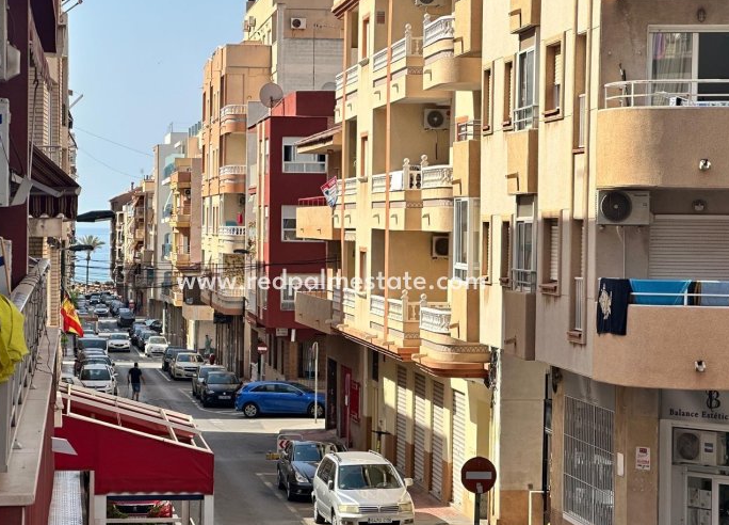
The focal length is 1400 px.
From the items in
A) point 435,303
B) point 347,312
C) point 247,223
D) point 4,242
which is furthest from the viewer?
point 247,223

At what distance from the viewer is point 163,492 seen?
71.0 ft

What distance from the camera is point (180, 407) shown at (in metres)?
54.2

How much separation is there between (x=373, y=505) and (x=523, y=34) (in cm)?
932

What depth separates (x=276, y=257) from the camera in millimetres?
56442

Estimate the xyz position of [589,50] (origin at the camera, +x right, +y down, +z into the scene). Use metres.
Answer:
(3.26, -3.06, 20.40)

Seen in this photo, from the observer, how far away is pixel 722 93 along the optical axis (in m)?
19.5

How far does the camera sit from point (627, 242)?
2015 centimetres

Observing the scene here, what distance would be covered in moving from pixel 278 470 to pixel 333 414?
1180 centimetres

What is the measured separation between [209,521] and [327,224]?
21.6 m

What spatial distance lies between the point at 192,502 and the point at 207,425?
77.1 ft

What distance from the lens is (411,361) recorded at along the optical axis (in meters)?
31.3

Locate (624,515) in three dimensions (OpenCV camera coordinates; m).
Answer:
(3.76, 3.67, 20.30)

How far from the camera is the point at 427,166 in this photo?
32299mm

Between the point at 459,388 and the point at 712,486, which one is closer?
the point at 712,486

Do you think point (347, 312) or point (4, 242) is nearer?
point (4, 242)

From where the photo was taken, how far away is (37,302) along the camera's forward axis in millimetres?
16518

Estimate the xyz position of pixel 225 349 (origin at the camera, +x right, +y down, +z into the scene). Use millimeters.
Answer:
(-7648, 4776, 76717)

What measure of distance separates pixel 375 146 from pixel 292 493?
9.28 metres

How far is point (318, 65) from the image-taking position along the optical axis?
71.0 meters

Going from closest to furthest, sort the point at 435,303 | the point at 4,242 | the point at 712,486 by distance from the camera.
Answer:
the point at 4,242 → the point at 712,486 → the point at 435,303

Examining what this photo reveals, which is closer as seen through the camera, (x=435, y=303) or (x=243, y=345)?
(x=435, y=303)

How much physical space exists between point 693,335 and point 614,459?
2998mm
